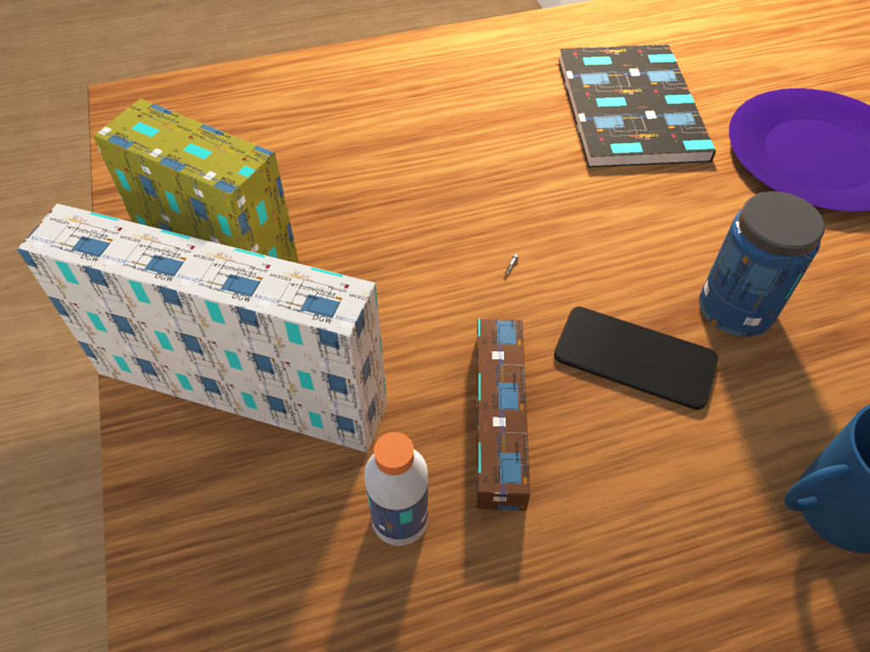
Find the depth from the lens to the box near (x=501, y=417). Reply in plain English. I'd say 68.8 cm.
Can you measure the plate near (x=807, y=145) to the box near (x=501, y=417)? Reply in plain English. They're about 59.6 cm apart.
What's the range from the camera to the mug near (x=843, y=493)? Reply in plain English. 61.0 cm.
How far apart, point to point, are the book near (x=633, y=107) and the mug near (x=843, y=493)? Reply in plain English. Straight line: 57.6 cm.
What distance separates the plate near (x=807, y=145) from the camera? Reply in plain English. Approximately 96.6 cm.
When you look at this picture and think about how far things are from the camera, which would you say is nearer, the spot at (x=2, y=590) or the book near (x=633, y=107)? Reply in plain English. That's the book near (x=633, y=107).
